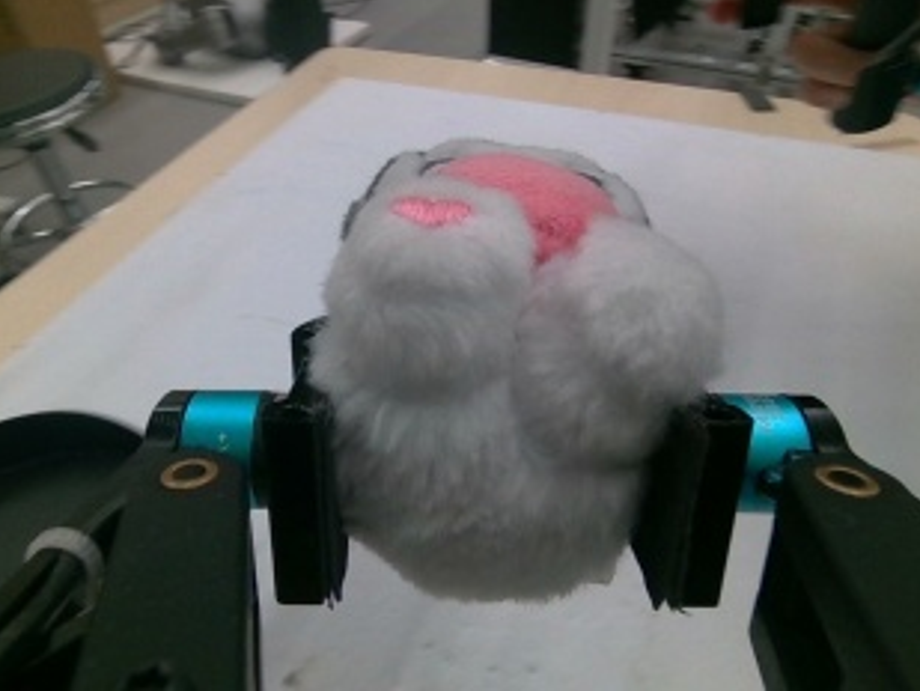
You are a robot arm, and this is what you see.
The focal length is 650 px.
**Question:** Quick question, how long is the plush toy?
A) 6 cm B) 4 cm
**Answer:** A

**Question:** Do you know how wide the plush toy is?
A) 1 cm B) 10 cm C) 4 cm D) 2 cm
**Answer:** C

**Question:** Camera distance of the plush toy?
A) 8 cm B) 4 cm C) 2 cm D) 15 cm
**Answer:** A

